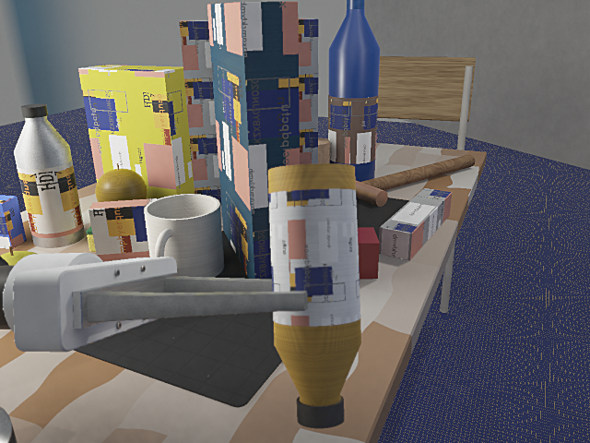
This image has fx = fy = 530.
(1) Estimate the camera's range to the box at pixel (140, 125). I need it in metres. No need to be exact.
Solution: 0.84 metres
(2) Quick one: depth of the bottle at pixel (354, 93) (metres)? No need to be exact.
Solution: 0.89 metres
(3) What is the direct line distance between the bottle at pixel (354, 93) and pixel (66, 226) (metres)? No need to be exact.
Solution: 0.50 metres
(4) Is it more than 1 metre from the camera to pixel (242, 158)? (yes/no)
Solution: no
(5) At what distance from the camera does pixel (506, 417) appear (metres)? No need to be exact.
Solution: 1.42 metres
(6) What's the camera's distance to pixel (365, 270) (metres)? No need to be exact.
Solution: 0.62 metres
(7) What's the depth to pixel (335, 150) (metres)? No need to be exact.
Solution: 0.95 metres
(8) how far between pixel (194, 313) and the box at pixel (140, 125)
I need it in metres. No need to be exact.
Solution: 0.60 metres
